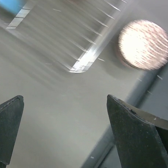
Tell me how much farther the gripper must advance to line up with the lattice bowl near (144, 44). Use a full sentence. For the fingertips to be even with the lattice bowl near (144, 44), the arm must advance 19.3 cm.
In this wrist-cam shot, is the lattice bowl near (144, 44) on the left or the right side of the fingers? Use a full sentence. The lattice bowl near (144, 44) is positioned to the gripper's right.
